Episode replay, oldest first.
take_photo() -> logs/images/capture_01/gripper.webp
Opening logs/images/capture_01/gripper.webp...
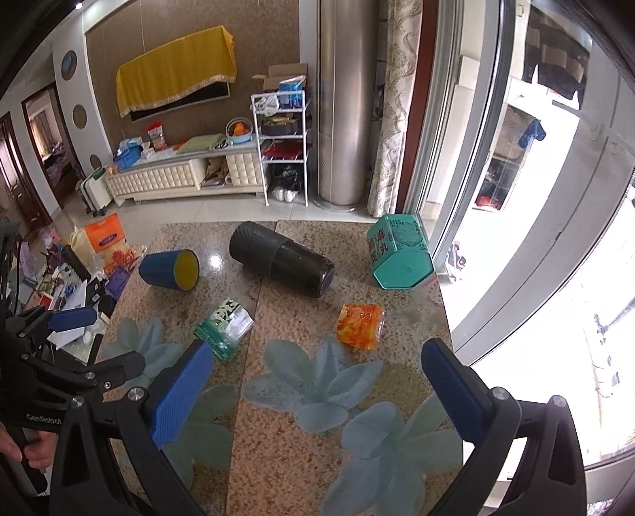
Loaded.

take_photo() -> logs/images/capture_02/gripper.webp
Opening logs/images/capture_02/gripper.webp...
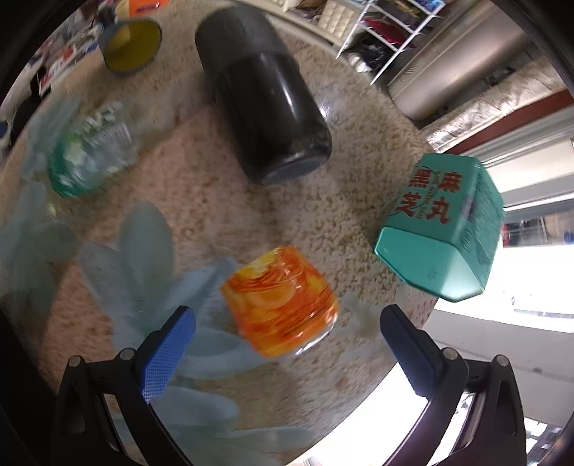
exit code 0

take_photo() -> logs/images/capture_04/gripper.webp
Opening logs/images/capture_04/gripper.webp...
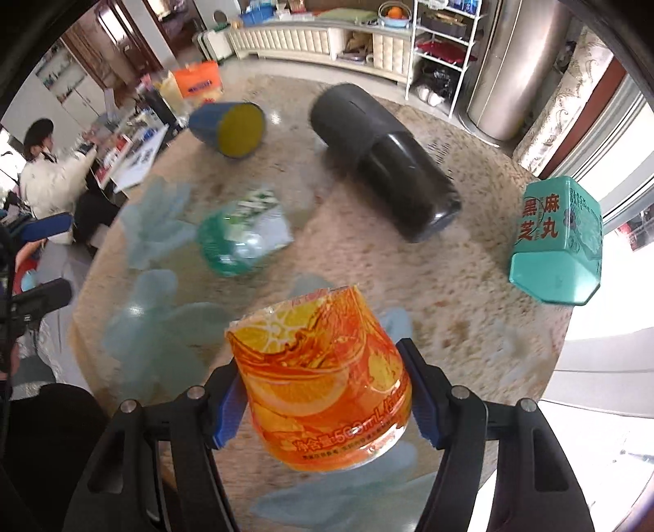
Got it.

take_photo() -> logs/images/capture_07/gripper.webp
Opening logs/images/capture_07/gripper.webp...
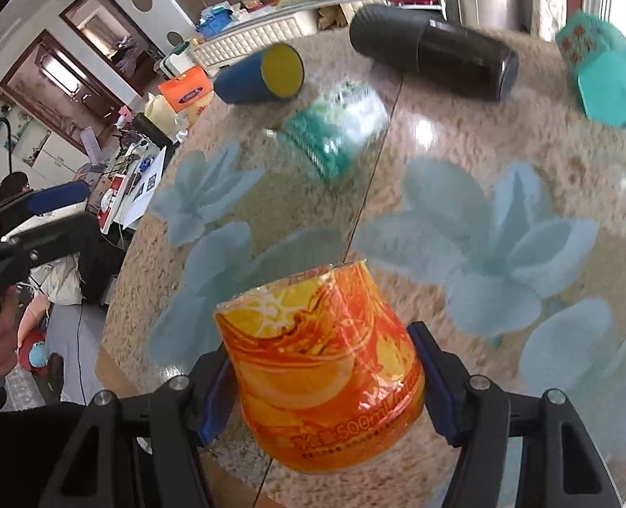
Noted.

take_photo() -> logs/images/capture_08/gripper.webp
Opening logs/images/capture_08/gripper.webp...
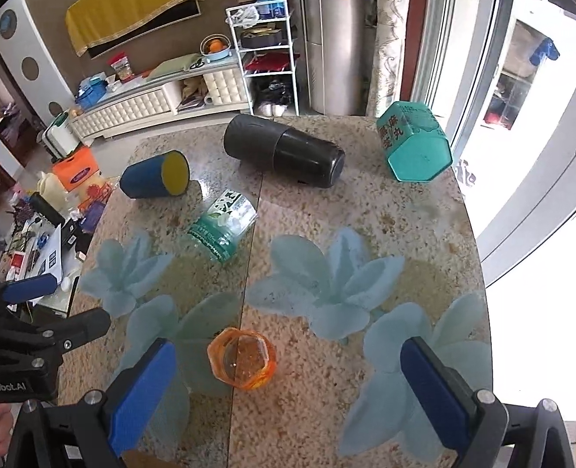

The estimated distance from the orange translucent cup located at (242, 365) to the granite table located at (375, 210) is 0.9 feet.
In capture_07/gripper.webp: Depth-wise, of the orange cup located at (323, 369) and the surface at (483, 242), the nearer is the orange cup located at (323, 369).
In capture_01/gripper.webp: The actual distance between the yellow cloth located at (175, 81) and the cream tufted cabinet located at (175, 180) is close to 2.8 feet.
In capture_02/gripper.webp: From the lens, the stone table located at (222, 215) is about 0.6 feet away.
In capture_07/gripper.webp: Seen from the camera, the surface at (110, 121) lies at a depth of 9.8 feet.
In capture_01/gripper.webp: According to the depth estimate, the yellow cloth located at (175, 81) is 4.4 feet from the camera.
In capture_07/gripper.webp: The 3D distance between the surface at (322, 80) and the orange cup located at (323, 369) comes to 1.1 feet.
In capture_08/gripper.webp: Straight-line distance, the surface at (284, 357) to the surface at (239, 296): 0.3 feet.
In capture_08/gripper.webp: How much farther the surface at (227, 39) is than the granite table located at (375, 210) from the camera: 3.5 feet.
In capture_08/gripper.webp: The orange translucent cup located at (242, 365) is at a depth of 0.9 feet.
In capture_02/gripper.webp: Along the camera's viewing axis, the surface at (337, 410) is 0.6 feet out.
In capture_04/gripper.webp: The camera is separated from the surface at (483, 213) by 0.9 feet.
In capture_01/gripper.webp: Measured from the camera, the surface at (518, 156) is 3.9 feet away.
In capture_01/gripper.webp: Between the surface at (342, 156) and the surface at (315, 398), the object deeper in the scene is the surface at (342, 156).
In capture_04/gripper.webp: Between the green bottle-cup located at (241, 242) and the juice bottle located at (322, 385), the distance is 0.7 feet.
